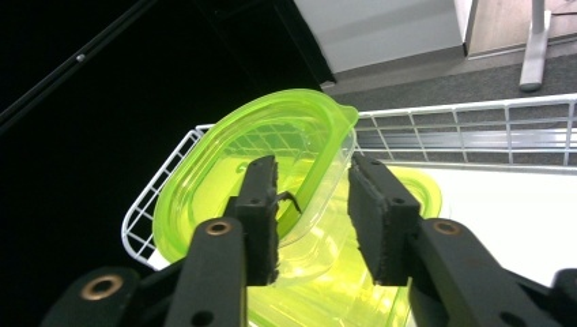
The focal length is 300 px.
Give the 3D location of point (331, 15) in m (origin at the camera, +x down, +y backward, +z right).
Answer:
(-0.857, -1.714, 0.253)

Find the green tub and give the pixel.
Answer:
[305,173]

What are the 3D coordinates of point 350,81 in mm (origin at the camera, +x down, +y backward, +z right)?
(-529, -1906, 403)

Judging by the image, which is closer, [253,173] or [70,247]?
[253,173]

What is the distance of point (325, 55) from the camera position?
193.9cm

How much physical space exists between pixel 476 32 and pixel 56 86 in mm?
1921

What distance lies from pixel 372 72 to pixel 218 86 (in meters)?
1.008

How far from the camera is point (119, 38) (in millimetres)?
1023

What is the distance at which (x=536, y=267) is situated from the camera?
0.146 metres

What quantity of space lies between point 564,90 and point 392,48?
831mm

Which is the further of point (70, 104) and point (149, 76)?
point (149, 76)

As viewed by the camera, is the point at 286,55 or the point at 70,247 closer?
the point at 70,247

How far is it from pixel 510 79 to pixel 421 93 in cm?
37.1

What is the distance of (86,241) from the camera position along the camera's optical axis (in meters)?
1.000

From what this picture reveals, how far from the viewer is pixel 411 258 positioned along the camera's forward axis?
0.076 meters

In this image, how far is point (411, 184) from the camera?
158 millimetres

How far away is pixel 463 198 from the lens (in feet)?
0.610

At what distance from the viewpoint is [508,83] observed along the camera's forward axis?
50.37 inches
